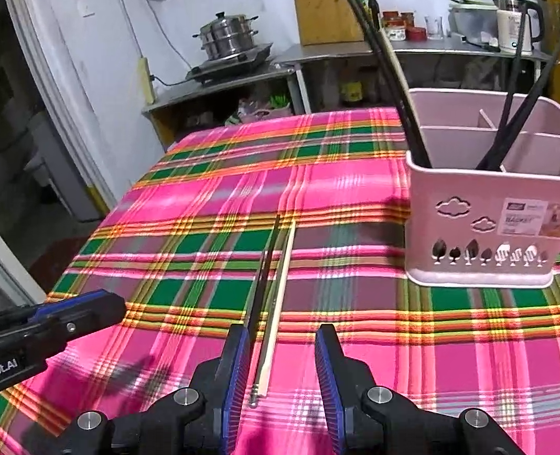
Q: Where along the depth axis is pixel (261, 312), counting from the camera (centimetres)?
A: That's 27.7 centimetres.
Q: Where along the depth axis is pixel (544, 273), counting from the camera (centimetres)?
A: That's 21.1 centimetres.
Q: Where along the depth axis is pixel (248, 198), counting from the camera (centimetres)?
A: That's 42.2 centimetres.
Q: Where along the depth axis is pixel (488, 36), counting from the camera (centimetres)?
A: That's 100.5 centimetres.
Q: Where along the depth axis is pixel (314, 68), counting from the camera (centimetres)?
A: That's 140.3 centimetres.
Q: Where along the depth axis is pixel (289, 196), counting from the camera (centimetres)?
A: That's 40.3 centimetres.
